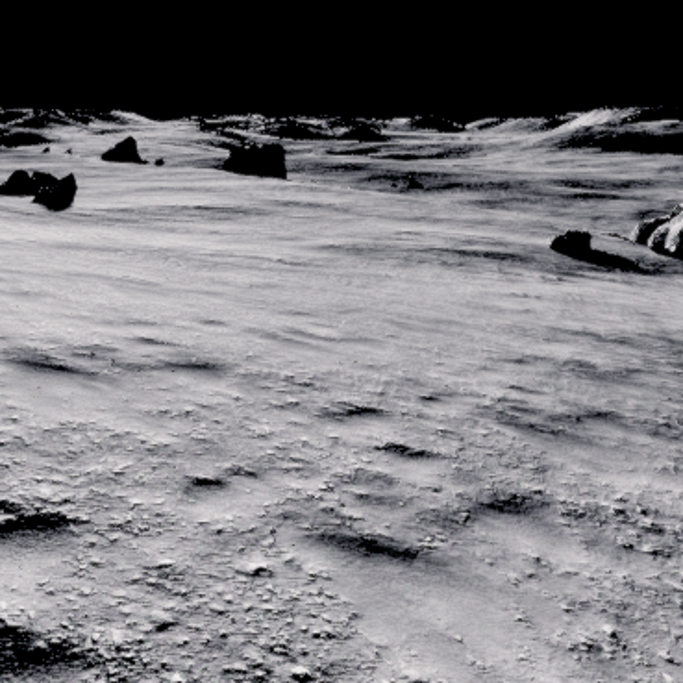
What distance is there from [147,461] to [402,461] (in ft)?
8.27

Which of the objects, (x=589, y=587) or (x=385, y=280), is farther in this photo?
(x=385, y=280)

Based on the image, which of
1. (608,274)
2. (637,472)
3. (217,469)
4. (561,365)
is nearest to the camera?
(217,469)

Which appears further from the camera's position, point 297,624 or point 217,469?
point 217,469

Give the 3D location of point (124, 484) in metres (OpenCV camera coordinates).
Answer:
(-1.65, 1.08, 4.40)

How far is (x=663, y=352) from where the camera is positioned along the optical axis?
47.3 ft

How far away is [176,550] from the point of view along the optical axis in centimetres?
377

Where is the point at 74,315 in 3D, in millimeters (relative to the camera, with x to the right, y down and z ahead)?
(-4097, -394, 8852)

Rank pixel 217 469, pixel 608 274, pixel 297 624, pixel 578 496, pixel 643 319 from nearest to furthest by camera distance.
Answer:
pixel 297 624, pixel 217 469, pixel 578 496, pixel 643 319, pixel 608 274

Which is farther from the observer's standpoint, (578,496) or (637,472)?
(637,472)

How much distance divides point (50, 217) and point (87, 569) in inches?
1256

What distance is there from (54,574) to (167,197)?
168 ft

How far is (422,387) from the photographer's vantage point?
28.5 feet

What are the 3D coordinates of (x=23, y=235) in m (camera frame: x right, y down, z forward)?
(-11.79, -3.89, 21.26)

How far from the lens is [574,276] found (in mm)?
26760

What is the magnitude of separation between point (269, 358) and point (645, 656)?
5858 millimetres

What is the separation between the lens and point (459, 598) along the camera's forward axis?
402cm

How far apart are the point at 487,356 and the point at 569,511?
6.13 metres

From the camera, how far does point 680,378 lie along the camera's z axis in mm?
12303

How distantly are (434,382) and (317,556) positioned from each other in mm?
5320

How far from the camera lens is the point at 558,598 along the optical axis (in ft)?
14.2

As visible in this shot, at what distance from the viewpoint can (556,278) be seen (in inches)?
994

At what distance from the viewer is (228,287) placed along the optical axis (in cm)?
1439
